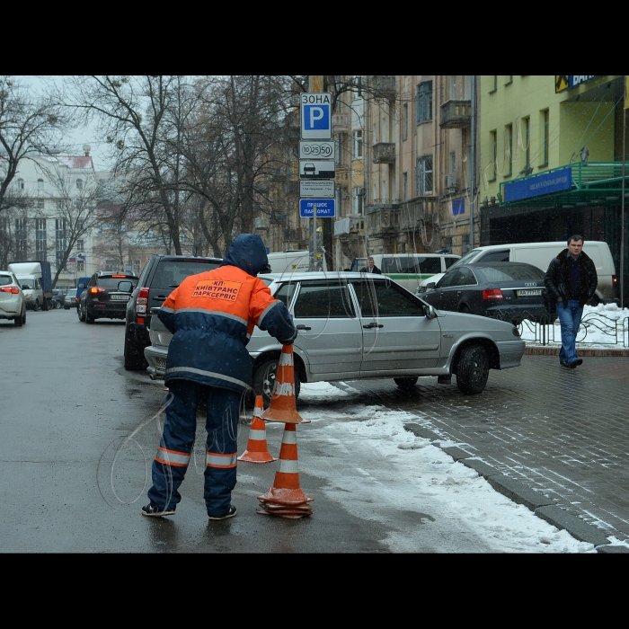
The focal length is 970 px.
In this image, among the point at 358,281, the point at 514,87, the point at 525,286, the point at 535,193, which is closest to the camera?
the point at 358,281

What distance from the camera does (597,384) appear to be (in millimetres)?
12750

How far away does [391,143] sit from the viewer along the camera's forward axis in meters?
48.1

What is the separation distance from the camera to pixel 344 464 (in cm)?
799

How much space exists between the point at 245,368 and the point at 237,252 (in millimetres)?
730

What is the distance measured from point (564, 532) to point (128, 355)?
1019 centimetres

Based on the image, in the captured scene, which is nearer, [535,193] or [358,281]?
[358,281]

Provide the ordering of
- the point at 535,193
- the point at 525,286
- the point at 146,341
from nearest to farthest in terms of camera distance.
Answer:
the point at 146,341 → the point at 525,286 → the point at 535,193

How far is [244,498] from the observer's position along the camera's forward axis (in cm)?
669

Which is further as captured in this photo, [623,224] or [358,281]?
[623,224]

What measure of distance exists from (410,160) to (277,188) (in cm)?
820

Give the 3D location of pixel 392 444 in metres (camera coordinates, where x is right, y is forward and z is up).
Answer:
(0.71, 8.83, -1.18)

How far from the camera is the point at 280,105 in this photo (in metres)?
32.1

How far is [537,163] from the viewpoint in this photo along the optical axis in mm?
32500

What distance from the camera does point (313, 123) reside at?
50.2 ft

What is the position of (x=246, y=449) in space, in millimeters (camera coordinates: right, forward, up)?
(-568, 8148, -1133)

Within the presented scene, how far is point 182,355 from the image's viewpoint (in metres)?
5.84

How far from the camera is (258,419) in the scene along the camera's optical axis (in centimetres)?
795

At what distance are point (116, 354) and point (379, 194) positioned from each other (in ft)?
115

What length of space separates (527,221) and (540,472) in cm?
2709

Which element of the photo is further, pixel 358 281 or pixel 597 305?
pixel 597 305

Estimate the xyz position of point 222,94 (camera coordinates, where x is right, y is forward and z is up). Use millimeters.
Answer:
(-3595, 37969, 8576)

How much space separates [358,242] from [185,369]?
43.3 meters
